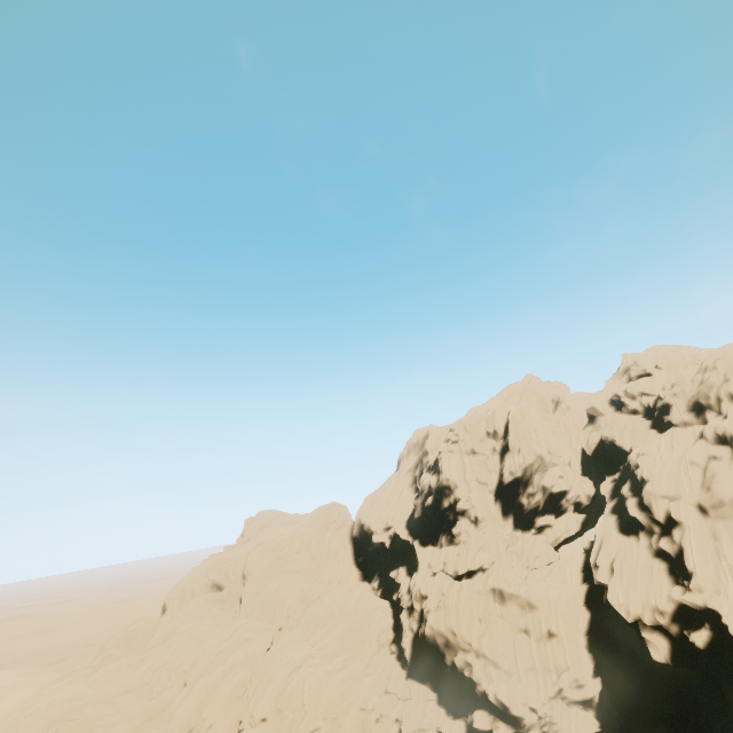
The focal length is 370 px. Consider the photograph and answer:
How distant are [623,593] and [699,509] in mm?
11207

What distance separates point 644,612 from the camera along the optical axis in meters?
34.2

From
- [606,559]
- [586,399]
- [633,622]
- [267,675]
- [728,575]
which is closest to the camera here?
[728,575]

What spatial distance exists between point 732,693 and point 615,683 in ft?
38.2

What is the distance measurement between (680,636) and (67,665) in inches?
4155

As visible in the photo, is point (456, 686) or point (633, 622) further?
point (456, 686)

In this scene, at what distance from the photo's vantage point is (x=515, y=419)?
52031 mm

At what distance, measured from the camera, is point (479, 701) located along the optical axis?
41.1 meters

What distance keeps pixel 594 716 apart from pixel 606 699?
201 centimetres

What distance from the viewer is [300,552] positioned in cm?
7094

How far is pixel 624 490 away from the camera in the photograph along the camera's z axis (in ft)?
147

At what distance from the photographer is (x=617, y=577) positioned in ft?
126

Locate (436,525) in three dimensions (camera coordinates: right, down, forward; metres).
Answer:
(10.31, 23.21, 53.62)

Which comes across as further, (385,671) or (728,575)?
(385,671)

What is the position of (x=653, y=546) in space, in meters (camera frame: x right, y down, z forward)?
(29.92, 18.81, 38.22)

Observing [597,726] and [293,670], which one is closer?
[597,726]

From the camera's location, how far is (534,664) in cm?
3978

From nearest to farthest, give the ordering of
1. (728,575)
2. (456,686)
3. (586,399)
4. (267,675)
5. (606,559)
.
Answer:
(728,575)
(606,559)
(456,686)
(267,675)
(586,399)

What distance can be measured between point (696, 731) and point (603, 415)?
3915 cm

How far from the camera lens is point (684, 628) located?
3114 cm

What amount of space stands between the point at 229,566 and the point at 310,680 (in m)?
30.9

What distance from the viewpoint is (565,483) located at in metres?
53.0

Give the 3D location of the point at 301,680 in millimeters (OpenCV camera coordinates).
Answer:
(-8050, 39111, 45594)
